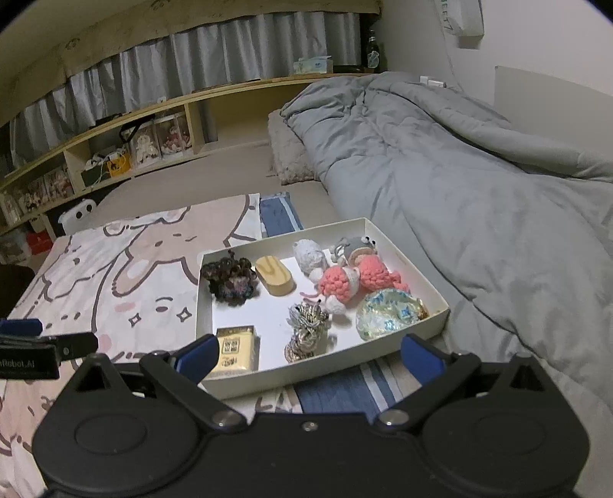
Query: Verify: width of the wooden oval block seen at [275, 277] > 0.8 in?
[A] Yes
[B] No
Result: A
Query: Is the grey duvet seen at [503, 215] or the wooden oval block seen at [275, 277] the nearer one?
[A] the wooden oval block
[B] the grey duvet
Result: B
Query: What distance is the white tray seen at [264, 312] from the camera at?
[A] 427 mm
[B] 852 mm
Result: A
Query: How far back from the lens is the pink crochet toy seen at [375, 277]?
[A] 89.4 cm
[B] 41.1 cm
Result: B
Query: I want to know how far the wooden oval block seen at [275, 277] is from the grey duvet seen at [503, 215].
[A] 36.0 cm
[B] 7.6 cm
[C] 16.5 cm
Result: A
